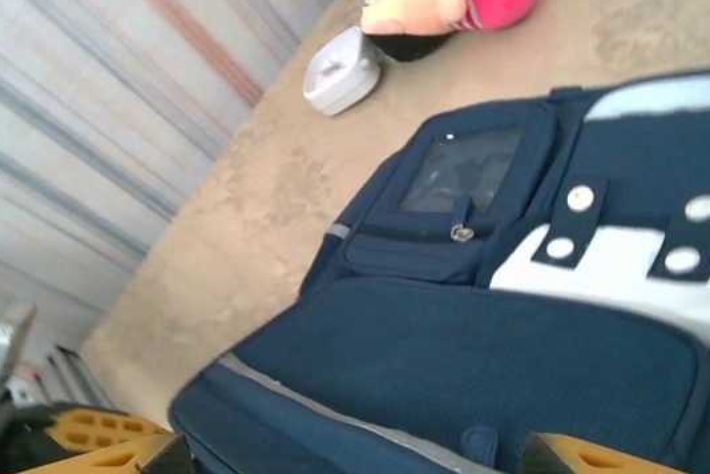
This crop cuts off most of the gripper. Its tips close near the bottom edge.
forward distance from fingertips along the gripper's pointing direction to the backpack at pixel 555,265 ... 18 cm
